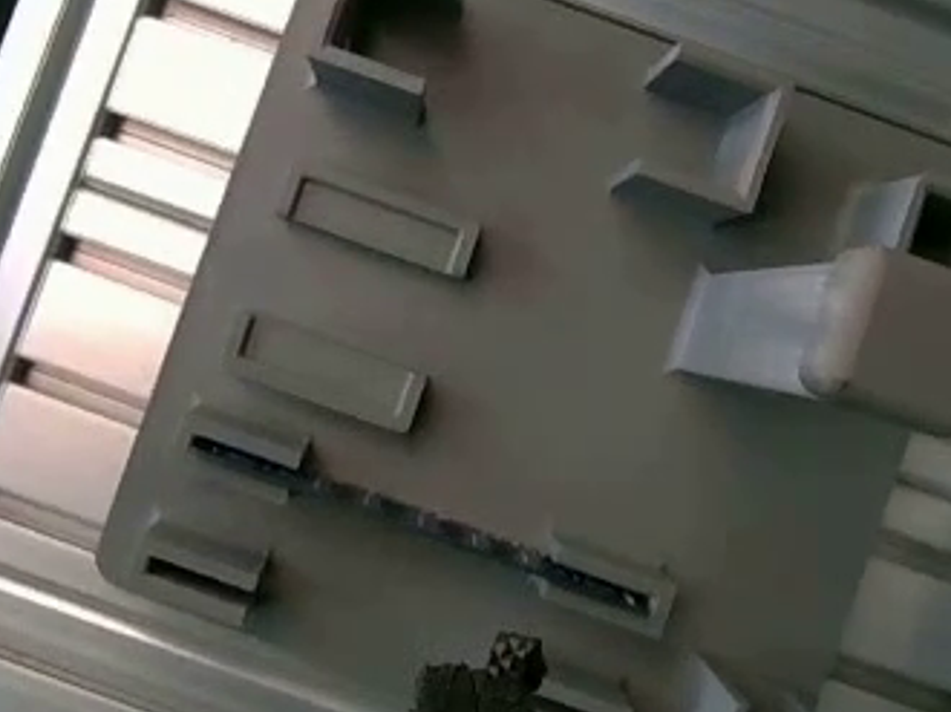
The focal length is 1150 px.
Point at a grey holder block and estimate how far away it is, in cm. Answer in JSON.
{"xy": [880, 330], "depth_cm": 20.3}
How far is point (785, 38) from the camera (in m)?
0.350
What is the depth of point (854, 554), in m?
0.341
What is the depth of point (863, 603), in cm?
34.6
